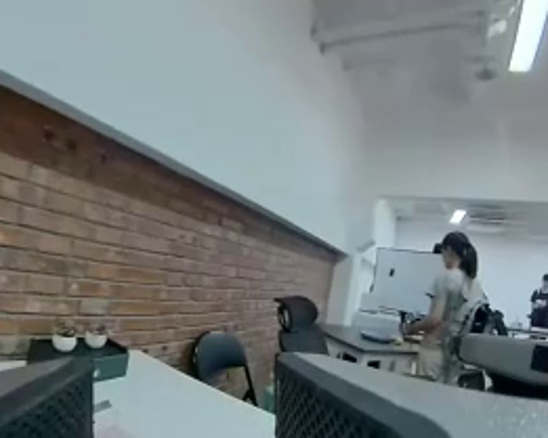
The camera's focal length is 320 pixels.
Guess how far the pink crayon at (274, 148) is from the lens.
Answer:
not found
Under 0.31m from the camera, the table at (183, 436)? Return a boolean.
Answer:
false
